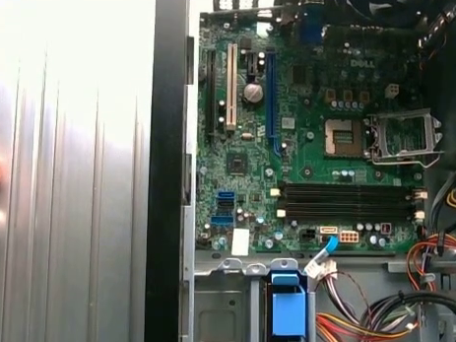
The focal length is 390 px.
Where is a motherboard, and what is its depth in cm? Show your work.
Position in the image: (315, 127)
Edges: (315, 250), (318, 36)
Size in the image = sqrt((318 - 315)^2 + (250 - 36)^2) = 214 px
True size ≈ 22.8 cm
Depth = focal length * true size / size in the image = 390 * 22.8 / 214 = 41.6 cm
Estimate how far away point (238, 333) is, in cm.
39.1
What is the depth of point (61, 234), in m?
0.389
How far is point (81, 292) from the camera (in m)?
0.385
